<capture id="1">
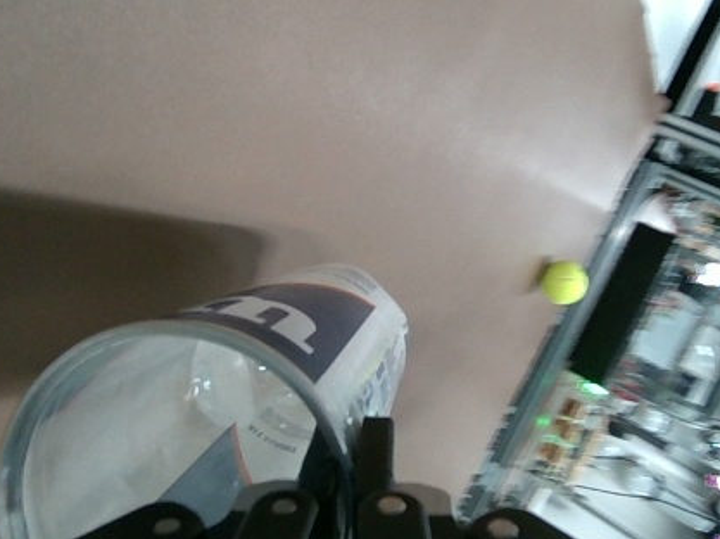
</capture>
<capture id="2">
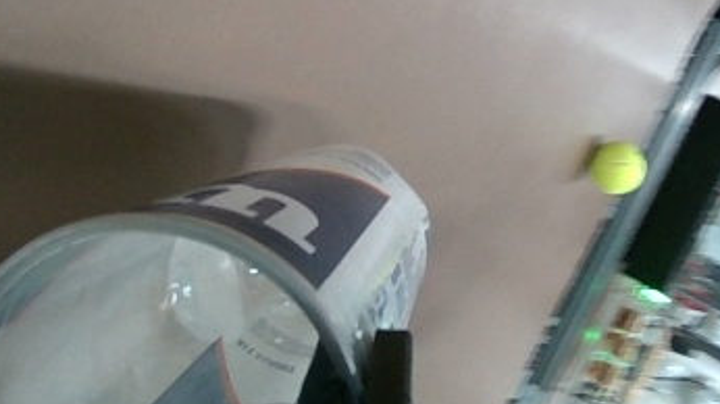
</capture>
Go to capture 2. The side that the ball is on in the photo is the right.
